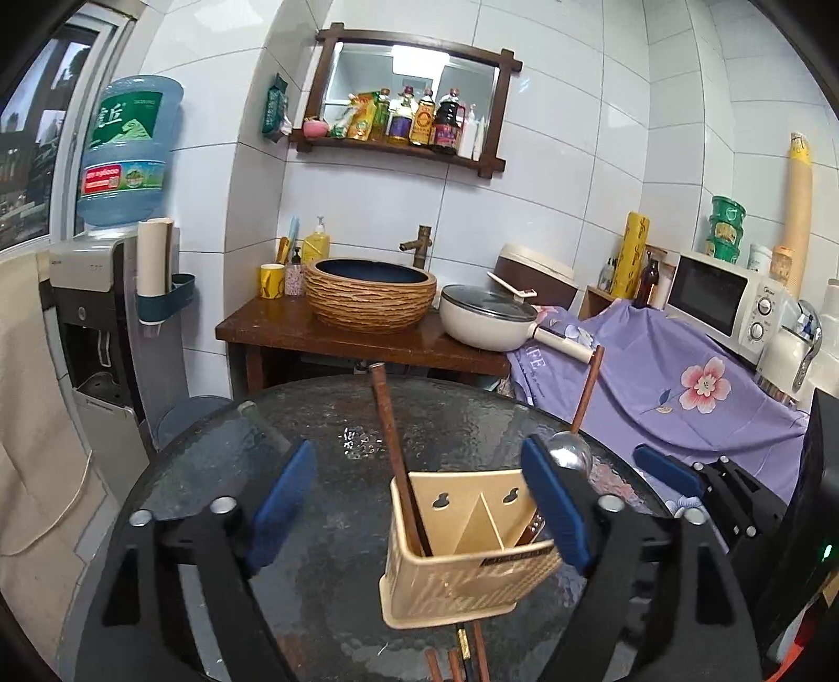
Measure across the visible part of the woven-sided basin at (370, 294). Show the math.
Actual span ≈ 35.4 cm
Edges: (304, 291), (432, 301)
Span in the image = √((432 − 304)² + (301 − 291)²) = 128 px
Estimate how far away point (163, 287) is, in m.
0.542
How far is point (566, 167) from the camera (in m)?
1.039
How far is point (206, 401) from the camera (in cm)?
82.5
